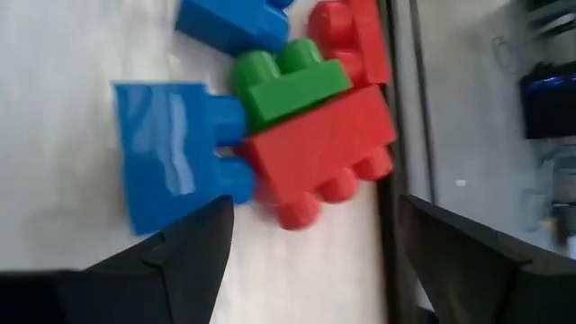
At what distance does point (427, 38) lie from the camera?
1.700 m

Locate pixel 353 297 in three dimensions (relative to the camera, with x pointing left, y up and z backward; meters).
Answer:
(-0.047, -0.097, -0.206)

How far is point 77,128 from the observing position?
139 mm

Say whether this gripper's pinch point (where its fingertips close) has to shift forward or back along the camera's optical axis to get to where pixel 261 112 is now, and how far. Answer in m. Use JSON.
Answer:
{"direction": "forward", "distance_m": 0.037}

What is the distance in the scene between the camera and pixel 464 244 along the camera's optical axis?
7.2cm

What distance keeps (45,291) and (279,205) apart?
12.3 centimetres

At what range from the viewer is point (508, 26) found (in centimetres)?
220.3

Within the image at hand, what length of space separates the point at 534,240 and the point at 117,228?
8.893 feet

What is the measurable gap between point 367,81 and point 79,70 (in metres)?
0.158

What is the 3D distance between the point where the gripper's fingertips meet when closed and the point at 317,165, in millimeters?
55

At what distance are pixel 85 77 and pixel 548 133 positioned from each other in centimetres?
278.9

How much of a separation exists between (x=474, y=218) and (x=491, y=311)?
201.9 centimetres

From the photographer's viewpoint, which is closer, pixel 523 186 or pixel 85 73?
pixel 85 73

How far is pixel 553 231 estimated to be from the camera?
220.0cm

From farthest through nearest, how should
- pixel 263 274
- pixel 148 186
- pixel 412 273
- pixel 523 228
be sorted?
1. pixel 523 228
2. pixel 412 273
3. pixel 263 274
4. pixel 148 186

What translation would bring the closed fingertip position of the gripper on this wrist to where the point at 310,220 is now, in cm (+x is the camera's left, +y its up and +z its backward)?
(-0.3, -1.4, -5.2)

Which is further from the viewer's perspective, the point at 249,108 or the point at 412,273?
the point at 412,273

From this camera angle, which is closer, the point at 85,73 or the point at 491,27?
the point at 85,73

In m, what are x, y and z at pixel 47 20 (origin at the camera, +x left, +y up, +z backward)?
(0.114, 0.067, -0.137)

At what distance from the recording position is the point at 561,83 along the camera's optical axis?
201.5cm

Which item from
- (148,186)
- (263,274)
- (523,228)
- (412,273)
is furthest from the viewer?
(523,228)

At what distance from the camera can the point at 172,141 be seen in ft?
0.416

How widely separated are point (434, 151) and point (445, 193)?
0.247 metres

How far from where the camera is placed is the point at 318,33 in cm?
18.9

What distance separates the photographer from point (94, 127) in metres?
0.142

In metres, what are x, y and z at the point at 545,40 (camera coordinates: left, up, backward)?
(-2.231, 1.039, -2.485)

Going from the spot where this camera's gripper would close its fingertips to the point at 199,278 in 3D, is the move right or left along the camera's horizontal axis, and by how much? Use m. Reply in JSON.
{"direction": "left", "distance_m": 0.033}
